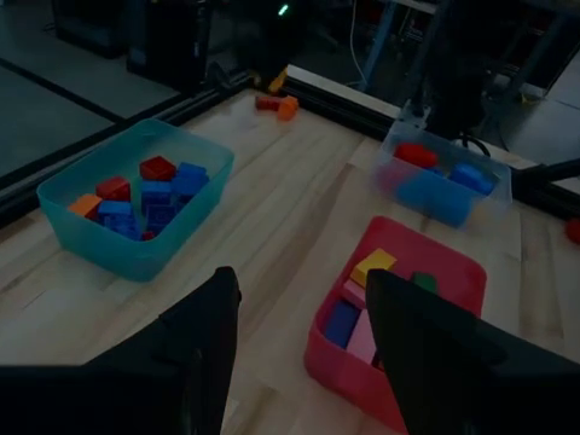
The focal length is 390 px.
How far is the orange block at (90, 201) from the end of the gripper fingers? Approximately 35.2 cm
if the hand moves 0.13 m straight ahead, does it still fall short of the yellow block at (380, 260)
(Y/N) Y
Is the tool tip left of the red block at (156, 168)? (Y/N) N
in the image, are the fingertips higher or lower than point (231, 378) Higher
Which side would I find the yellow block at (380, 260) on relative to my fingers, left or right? Right
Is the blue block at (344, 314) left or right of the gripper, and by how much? Right by 6.0 cm
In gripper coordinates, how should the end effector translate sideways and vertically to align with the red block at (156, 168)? Left by 15.0 cm; down by 4.6 cm
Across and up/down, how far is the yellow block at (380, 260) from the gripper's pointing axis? Right by 10.6 cm; down by 12.7 cm
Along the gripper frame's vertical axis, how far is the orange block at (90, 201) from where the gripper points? Down by 6.2 cm
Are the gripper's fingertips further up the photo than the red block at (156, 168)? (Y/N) N
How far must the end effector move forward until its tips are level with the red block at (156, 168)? Approximately 37.0 cm
